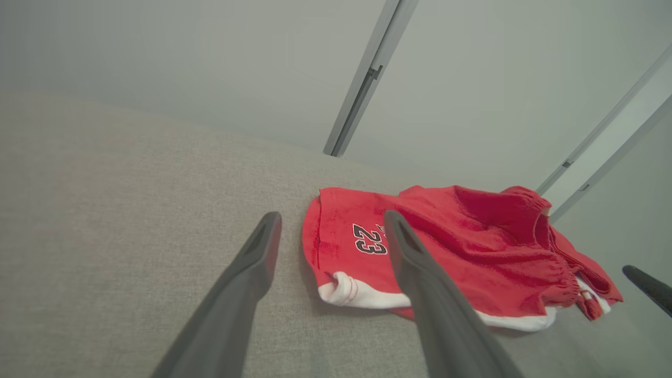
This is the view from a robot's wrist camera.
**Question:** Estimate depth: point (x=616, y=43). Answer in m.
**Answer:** Approx. 0.737m

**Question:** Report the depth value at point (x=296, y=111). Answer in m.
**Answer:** Approx. 0.632m

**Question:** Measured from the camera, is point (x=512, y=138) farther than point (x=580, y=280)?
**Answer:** Yes

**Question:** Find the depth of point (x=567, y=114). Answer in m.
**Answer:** Approx. 0.865m

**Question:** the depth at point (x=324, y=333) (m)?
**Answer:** Approx. 0.165m

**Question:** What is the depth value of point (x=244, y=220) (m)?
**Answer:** Approx. 0.212m

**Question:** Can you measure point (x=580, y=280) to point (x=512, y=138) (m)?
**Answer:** Approx. 0.656m

